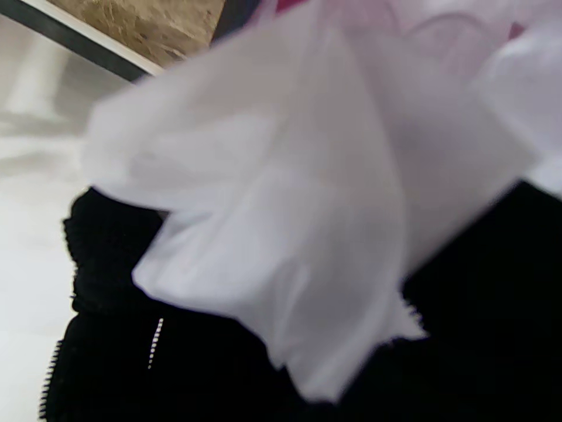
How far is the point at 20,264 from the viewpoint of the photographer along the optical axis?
29.8cm

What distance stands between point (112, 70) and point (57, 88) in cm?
5.7

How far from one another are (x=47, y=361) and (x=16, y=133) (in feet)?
0.76

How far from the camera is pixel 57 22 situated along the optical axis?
27.7cm

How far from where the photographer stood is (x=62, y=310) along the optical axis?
323 millimetres

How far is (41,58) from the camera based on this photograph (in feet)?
0.94

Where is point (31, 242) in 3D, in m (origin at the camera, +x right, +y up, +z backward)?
(-0.248, -0.031, -0.301)

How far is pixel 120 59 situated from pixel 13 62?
0.306 feet

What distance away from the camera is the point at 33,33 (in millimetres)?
277

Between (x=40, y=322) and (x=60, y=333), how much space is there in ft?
0.07

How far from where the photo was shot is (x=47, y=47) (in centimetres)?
28.5

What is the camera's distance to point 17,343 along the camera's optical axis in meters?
0.30

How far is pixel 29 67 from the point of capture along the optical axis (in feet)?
0.92

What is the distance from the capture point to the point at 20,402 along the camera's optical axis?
0.30 m

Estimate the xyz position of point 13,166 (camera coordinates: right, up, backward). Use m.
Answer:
(-0.254, 0.042, -0.284)

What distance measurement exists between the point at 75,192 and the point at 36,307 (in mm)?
124

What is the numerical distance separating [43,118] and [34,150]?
0.03 meters

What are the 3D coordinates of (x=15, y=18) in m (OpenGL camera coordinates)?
(-0.237, 0.172, -0.266)
